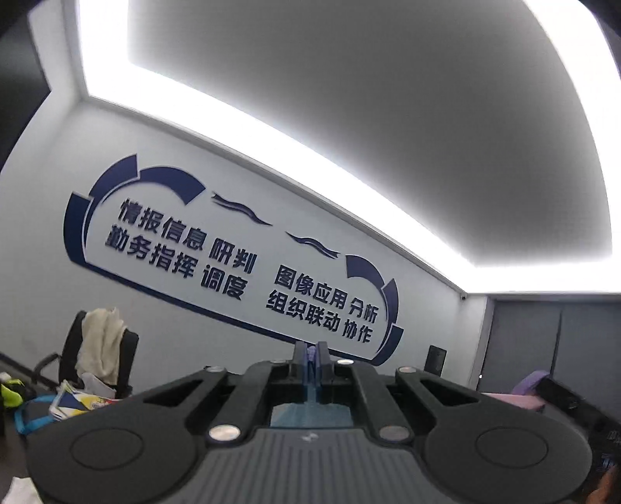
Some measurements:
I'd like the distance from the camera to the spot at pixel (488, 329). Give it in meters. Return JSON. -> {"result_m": 3.80}
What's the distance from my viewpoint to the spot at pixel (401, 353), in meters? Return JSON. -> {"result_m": 3.45}
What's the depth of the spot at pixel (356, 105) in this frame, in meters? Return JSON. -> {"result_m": 1.74}
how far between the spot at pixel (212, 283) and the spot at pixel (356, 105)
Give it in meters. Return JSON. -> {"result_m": 1.88}
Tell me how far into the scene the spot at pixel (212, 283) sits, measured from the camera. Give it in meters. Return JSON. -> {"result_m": 2.46}
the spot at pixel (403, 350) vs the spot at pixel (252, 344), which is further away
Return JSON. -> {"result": "spot at pixel (403, 350)"}
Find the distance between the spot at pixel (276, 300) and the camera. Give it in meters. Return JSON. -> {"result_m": 2.73}
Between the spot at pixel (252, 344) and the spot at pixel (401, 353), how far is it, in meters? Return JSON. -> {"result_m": 1.92}
